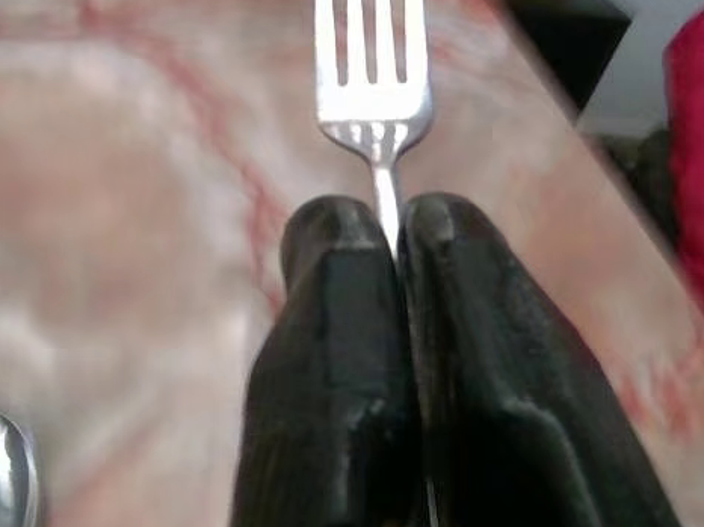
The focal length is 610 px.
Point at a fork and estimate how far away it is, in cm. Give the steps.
Location: (378, 118)
Endpoints: (316, 91), (427, 84)
Apparent span = sqrt((427 - 316)^2 + (91 - 84)^2) = 111 px
Actual span: about 2.3 cm
Depth = focal length * actual span / apparent span = 610 * 2.3 / 111 = 12.6 cm
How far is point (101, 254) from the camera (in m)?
0.241
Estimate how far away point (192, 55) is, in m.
0.373
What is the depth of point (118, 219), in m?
0.257
